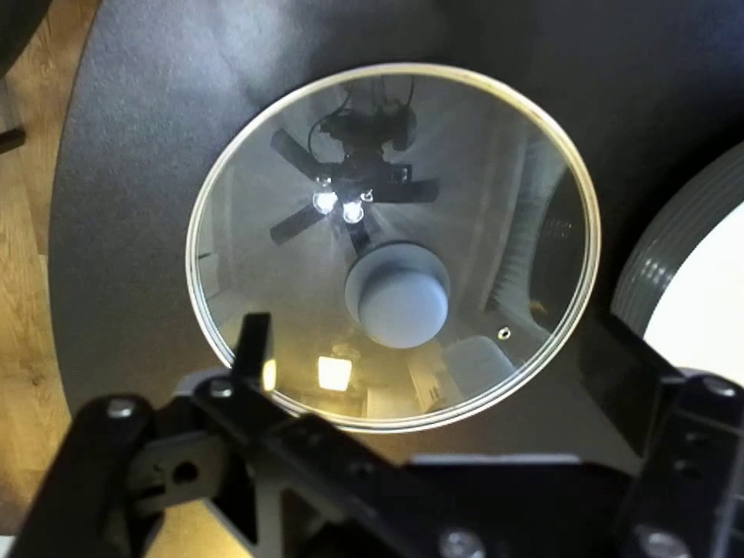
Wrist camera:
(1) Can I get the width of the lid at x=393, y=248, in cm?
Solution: The lid at x=393, y=248 is approximately 26.3 cm in width.
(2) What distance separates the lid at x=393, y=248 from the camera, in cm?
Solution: From where the picture was taken, the lid at x=393, y=248 is about 34.3 cm away.
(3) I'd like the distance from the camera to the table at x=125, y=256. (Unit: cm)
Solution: From where the picture was taken, the table at x=125, y=256 is about 36.9 cm away.
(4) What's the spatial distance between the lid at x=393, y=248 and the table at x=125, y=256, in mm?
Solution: The real-world distance between the lid at x=393, y=248 and the table at x=125, y=256 is approximately 172 mm.
